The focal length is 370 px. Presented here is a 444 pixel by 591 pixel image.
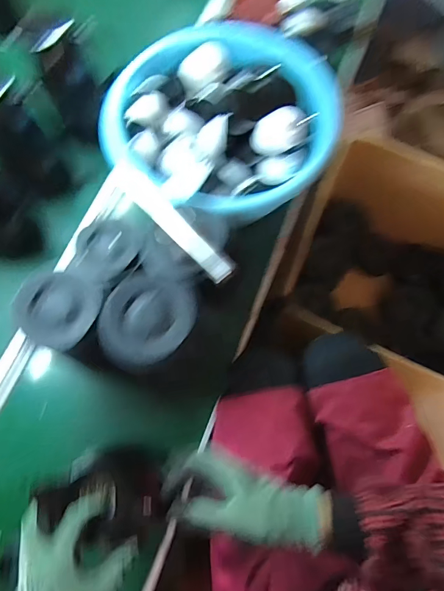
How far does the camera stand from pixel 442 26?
1040mm

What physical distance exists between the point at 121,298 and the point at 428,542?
416mm

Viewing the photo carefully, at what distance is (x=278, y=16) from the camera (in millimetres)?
796

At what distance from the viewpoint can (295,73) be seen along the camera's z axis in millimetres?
681

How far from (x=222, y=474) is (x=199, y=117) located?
577mm

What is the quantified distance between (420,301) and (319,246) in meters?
0.337

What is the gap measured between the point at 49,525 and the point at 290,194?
567 mm

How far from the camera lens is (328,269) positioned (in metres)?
1.152

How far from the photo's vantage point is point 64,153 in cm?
71.8

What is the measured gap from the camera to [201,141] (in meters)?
0.635

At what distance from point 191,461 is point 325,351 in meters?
0.301

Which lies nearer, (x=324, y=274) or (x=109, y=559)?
(x=109, y=559)

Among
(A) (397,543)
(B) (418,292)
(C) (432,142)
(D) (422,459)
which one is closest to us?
(A) (397,543)

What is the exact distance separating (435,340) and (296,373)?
2.177ft

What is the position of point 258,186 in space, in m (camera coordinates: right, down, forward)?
(0.068, -0.202, 0.689)

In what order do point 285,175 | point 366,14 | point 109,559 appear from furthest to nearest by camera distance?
point 366,14
point 285,175
point 109,559

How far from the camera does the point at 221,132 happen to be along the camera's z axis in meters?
0.624

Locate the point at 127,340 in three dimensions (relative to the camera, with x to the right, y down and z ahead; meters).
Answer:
(-0.120, 0.057, 0.472)

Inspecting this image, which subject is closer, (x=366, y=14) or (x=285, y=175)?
(x=285, y=175)

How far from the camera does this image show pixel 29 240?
71.9 cm

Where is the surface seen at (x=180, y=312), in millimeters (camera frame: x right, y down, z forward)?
(-53, 22, 484)

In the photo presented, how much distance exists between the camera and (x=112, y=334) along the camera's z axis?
47.5 centimetres
